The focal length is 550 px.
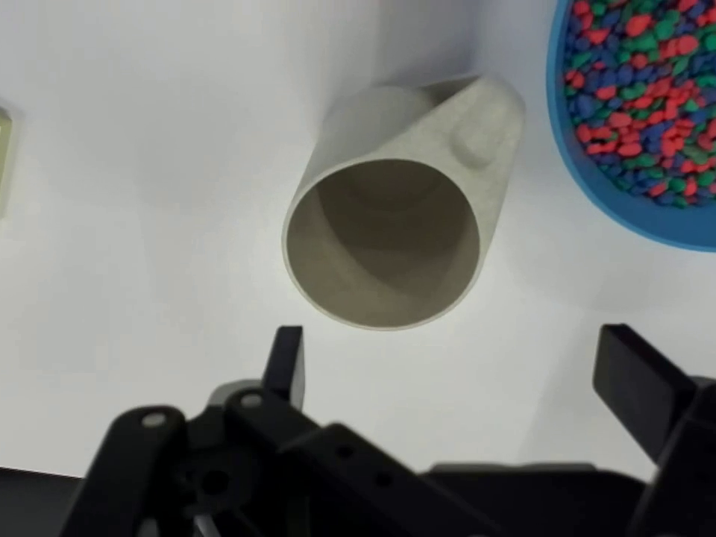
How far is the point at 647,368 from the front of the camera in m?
0.133

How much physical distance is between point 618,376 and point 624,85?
5.40 inches

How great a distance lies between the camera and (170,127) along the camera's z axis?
302 mm

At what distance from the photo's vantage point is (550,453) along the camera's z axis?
1.400 feet

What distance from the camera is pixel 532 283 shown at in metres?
0.339

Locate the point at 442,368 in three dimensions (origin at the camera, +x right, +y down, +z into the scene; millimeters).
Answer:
(60, 71, 388)

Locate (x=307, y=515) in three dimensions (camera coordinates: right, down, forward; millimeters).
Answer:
(-9, 44, 98)

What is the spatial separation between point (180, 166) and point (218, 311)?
0.354 ft

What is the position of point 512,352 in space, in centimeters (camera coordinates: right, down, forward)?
(10.4, 5.7, 37.3)

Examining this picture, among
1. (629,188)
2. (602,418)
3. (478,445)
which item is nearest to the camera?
(629,188)

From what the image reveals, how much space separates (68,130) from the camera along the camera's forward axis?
30.8cm

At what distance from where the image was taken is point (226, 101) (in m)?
0.291

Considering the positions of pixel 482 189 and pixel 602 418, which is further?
pixel 602 418

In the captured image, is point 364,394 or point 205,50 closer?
point 205,50

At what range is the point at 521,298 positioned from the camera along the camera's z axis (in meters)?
0.347

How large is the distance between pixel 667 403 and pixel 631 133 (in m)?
0.149

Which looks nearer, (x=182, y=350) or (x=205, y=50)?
(x=205, y=50)

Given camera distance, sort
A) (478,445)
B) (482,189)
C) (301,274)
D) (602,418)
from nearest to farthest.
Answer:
(482,189), (301,274), (602,418), (478,445)

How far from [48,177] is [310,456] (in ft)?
1.009

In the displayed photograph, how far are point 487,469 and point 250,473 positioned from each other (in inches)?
1.86

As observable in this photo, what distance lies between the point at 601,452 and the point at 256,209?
0.316 m

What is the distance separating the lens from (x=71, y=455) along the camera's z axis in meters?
0.489

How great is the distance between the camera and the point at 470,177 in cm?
20.2
